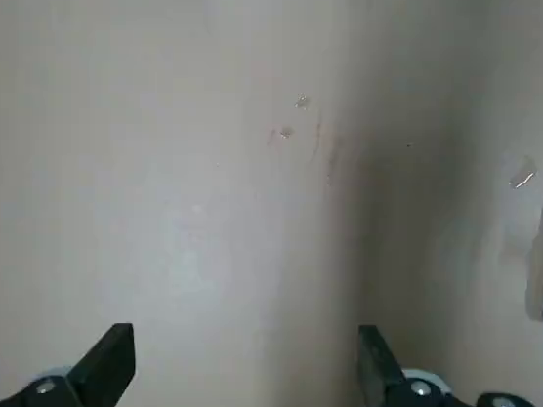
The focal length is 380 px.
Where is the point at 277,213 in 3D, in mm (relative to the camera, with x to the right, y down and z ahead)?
(10, 16, 611)

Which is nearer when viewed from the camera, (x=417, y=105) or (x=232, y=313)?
(x=417, y=105)

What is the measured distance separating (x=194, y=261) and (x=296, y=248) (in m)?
0.168

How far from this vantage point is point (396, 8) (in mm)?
569

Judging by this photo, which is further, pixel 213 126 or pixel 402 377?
pixel 213 126

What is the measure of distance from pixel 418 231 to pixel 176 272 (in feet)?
1.313

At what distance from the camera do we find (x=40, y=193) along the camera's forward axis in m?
0.612

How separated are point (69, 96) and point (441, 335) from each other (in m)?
0.719

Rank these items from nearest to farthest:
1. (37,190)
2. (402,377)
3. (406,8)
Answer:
(402,377), (406,8), (37,190)

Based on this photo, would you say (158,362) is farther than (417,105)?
Yes

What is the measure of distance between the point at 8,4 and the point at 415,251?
29.34 inches

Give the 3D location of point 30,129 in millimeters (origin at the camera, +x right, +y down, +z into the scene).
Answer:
(-386, -119, 600)

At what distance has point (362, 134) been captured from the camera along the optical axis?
1.945 ft

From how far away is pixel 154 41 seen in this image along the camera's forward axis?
0.581 meters

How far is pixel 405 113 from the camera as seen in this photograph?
58.8 centimetres

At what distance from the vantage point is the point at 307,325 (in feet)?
2.072

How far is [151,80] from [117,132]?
0.098 metres

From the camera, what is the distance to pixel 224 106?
59.2cm

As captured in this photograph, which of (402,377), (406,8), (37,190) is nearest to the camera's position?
(402,377)

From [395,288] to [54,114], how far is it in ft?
2.023

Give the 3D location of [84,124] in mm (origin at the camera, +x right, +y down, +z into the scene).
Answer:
(-298, -126, 598)

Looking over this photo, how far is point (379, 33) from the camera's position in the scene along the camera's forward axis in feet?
1.883

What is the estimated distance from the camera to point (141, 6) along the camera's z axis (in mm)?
576
